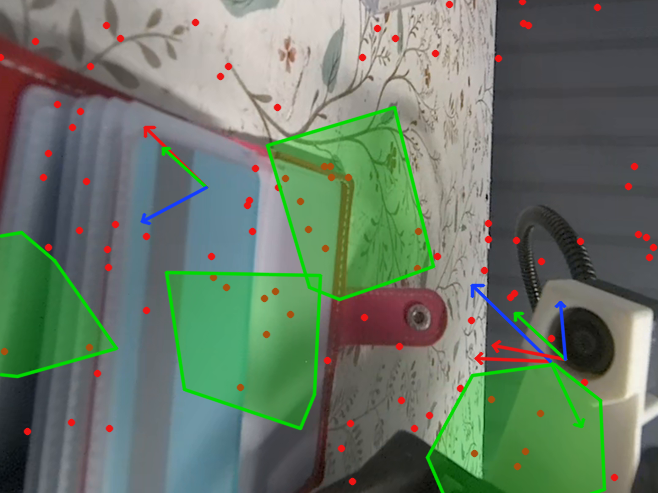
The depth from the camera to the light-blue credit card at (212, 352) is 4.8 inches.
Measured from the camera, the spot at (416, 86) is 13.0 inches away.
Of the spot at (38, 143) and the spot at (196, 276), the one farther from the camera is the spot at (196, 276).
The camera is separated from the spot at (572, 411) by 7.9 inches.
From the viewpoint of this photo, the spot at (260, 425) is 6.6 inches away.
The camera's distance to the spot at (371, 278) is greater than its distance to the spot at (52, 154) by 7.3 inches.
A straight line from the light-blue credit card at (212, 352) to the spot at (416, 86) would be 9.8 inches long.
